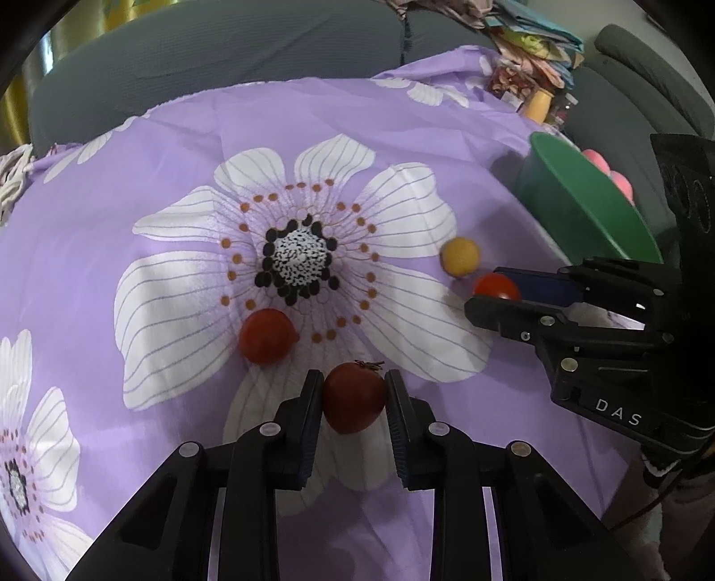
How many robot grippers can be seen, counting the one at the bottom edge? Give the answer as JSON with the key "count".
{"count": 2}
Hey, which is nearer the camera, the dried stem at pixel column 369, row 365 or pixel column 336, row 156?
the dried stem at pixel column 369, row 365
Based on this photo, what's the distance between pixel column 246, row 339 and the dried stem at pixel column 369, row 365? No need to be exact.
6 cm
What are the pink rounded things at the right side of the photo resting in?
a green bowl
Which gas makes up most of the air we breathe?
nitrogen
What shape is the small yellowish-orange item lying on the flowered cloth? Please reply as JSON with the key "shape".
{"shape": "round"}
